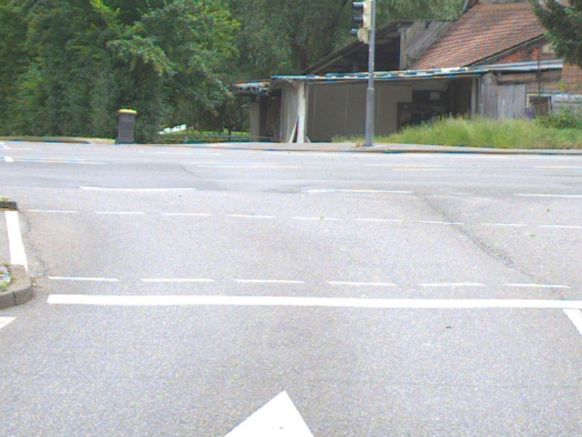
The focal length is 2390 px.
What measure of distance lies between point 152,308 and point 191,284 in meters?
1.70

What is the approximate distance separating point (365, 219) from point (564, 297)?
8.38m

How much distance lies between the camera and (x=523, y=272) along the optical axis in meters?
18.9

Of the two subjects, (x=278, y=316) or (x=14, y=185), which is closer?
(x=278, y=316)

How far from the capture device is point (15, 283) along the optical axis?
15.1m

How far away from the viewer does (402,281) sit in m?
17.5

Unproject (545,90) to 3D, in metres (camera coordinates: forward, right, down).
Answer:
(61.70, 6.60, -3.31)

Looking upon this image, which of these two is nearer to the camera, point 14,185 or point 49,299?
point 49,299

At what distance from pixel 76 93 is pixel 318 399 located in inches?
2587

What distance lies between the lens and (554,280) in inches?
717

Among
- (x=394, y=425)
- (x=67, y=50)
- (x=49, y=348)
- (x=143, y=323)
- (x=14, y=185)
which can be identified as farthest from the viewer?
(x=67, y=50)

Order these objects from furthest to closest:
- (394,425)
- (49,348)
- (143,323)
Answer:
1. (143,323)
2. (49,348)
3. (394,425)

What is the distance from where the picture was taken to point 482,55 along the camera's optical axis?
7565 cm

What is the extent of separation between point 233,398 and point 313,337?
2.62 meters

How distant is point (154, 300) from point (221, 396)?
171 inches

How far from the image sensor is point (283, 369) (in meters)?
12.2

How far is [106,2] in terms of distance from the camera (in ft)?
224

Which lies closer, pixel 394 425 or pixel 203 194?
pixel 394 425

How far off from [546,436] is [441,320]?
181 inches

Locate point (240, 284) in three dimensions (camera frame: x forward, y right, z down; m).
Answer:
(16.65, -0.35, 0.46)

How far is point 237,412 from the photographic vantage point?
10.7m

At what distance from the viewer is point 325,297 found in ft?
52.5

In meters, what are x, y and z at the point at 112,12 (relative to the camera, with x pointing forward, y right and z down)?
(68.56, -5.12, -5.88)
